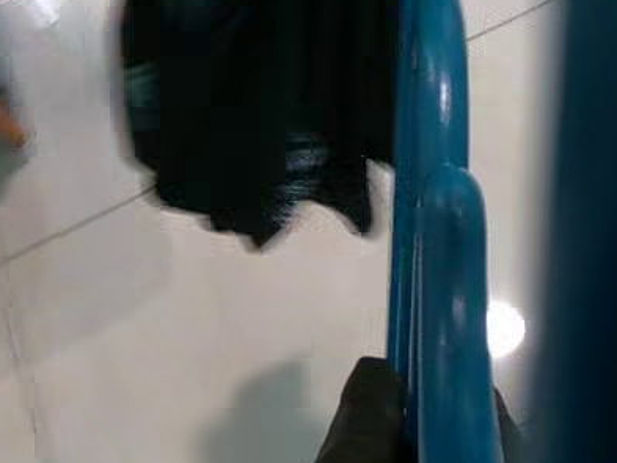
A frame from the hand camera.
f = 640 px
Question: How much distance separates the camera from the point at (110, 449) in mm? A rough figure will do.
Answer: 766 millimetres

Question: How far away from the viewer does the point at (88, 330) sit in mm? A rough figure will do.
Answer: 843 millimetres

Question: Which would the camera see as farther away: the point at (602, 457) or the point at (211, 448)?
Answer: The point at (211, 448)

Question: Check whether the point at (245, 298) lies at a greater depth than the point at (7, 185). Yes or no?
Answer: No

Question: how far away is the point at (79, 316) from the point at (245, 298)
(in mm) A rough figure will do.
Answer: 227 millimetres

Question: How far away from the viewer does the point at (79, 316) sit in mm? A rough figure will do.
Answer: 855 millimetres

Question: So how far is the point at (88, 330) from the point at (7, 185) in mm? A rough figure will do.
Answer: 282 millimetres

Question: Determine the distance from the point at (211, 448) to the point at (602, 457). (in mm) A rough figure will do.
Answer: 699 millimetres

